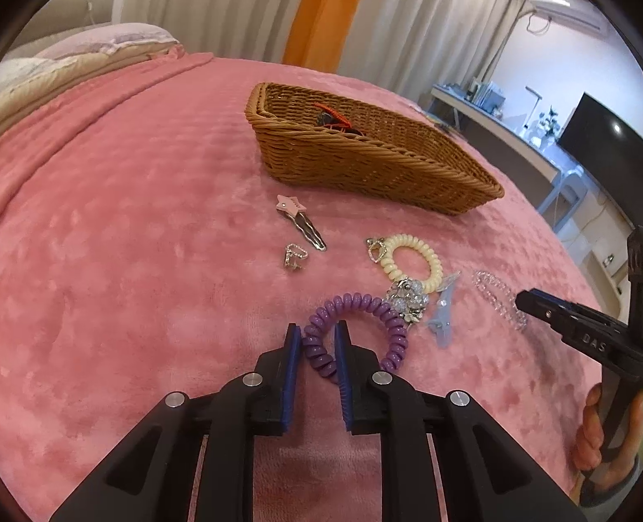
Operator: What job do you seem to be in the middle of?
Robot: I seem to be picking up hair accessories from the bed, probably to put them in the basket.
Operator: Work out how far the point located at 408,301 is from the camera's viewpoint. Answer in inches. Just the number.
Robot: 6.0
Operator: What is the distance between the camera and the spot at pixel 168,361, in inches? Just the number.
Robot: 3.7
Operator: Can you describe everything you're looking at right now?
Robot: I'm looking at a bed with a plush pink cover, where several hair accessories lie in front of a woven basket holding a few dark and red items. My black gripper jaws are in the foreground, and a hand holding another black gripper device comes in from the right. In the background there are curtains, a desk with a lamp, a blue chair and a dark screen on the wall.
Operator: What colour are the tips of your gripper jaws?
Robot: Dark blue
